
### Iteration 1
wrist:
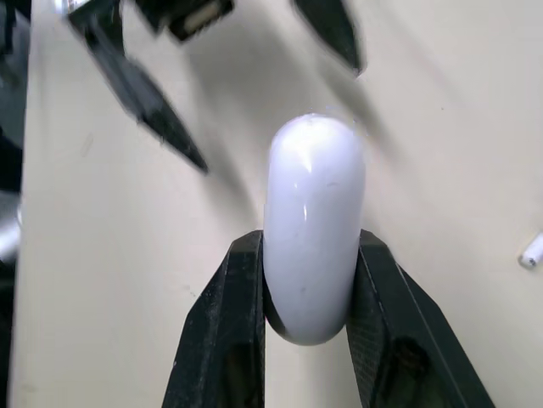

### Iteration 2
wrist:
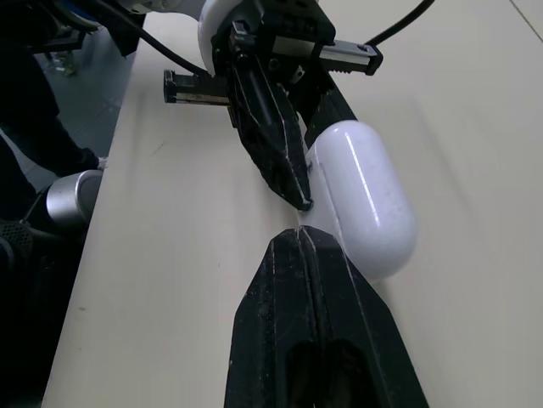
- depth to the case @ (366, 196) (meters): 0.10
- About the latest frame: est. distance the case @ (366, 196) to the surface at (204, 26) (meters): 0.11
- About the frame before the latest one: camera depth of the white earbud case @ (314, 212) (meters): 0.06
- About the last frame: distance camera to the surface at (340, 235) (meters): 0.10
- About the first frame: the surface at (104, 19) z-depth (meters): 0.14
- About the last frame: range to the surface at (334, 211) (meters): 0.10
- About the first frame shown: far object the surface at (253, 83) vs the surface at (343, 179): surface at (253, 83)
